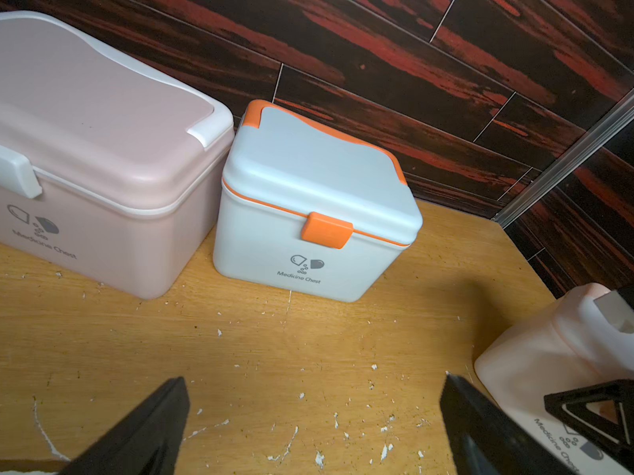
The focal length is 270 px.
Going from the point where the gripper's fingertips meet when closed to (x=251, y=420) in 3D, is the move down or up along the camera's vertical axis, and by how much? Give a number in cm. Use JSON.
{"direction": "down", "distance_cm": 10.9}

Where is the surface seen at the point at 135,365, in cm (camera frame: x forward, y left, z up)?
(23.6, 16.5, -10.9)

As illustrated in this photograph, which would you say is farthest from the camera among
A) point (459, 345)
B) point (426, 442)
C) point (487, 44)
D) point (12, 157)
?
point (487, 44)

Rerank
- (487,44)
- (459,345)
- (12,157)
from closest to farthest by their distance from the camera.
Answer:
1. (12,157)
2. (459,345)
3. (487,44)

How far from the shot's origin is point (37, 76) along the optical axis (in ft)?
0.634

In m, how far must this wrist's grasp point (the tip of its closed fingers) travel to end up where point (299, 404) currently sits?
0.208

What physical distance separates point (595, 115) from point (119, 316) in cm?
97.3

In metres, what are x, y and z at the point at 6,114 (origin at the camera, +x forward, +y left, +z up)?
(0.160, 0.192, 0.071)

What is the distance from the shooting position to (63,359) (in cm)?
21.8

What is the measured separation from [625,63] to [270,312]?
0.820 m

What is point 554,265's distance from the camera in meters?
0.693

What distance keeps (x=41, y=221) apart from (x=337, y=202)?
0.250m

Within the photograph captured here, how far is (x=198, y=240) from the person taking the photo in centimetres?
32.3

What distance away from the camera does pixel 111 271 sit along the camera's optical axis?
0.245 m

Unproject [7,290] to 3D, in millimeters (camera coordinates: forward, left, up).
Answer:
(231, 280, -45)

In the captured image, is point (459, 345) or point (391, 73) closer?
point (459, 345)

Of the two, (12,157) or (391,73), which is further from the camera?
(391,73)

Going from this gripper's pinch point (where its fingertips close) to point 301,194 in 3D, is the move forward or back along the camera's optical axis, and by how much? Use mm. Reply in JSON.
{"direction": "forward", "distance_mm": 150}

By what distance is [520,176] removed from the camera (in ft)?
2.399

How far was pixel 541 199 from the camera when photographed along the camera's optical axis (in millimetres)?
745

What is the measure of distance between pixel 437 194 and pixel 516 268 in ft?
0.818

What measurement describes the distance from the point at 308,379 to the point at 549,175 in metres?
0.819

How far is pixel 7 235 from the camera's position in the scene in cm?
23.6

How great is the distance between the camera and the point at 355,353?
334 mm

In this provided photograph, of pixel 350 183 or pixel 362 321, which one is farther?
pixel 362 321

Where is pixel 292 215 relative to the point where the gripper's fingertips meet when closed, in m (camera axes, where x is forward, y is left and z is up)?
(0.163, 0.021, 0.071)

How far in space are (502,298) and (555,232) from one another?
1.016 feet
